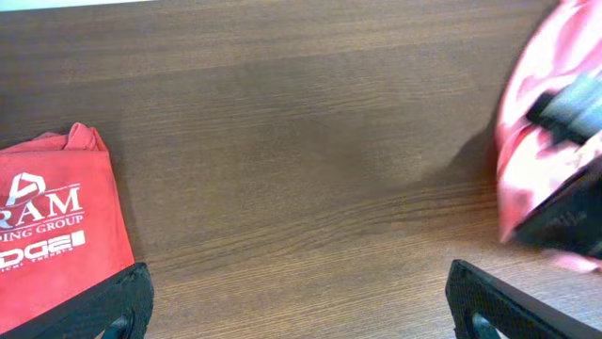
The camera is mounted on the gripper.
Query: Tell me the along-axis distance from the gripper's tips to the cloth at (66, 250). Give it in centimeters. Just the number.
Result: 16.2
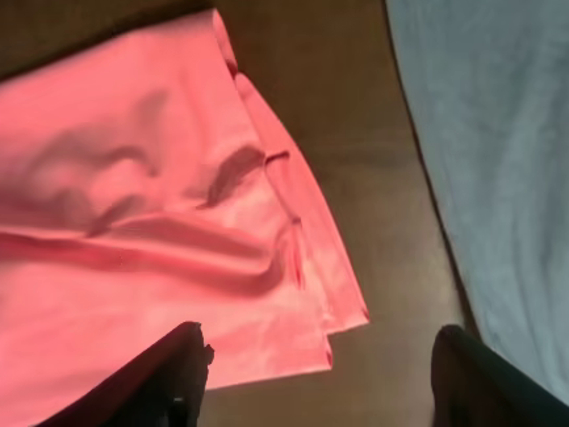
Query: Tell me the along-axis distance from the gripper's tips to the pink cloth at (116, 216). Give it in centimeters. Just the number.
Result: 14.8
